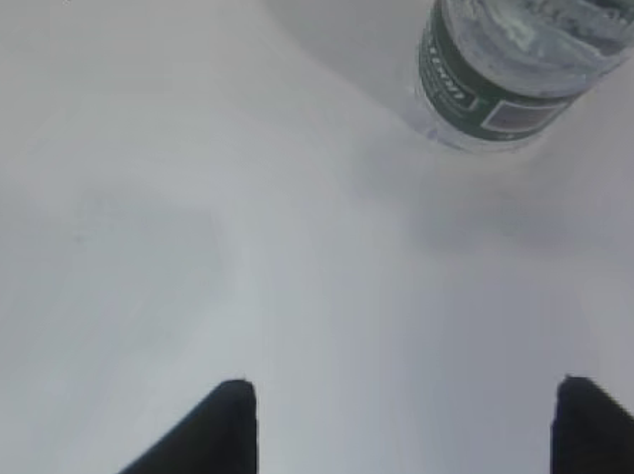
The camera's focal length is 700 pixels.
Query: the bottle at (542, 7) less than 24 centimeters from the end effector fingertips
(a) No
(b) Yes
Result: b
